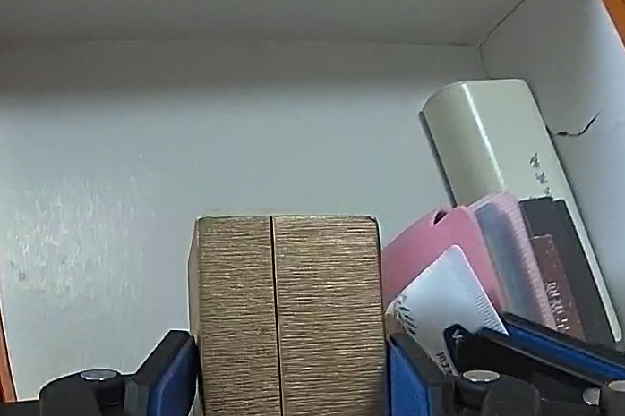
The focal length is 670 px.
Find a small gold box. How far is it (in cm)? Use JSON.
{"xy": [287, 311], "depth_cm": 14.3}
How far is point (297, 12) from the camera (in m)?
0.332
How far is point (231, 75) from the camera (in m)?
0.332
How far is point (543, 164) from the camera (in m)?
0.348
